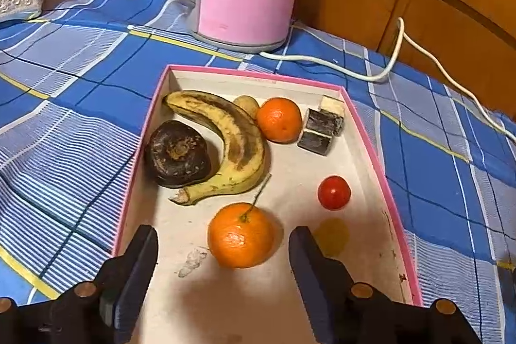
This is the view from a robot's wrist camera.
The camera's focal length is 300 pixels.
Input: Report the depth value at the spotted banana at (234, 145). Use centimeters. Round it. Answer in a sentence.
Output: The distance between the lens and the spotted banana at (234, 145) is 23 cm.
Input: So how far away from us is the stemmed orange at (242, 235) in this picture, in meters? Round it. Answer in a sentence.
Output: The stemmed orange at (242, 235) is at a depth of 0.16 m.
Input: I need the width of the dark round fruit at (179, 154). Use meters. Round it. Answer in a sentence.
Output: The estimated width of the dark round fruit at (179, 154) is 0.05 m.
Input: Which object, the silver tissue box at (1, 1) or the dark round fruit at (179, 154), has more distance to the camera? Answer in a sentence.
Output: From the camera's viewpoint, the farther of the silver tissue box at (1, 1) and the dark round fruit at (179, 154) is the silver tissue box.
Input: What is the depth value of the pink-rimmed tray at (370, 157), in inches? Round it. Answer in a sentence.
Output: The pink-rimmed tray at (370, 157) has a depth from the camera of 9 in.
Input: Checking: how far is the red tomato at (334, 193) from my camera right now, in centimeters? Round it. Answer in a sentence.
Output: The z-distance from the camera to the red tomato at (334, 193) is 21 cm.
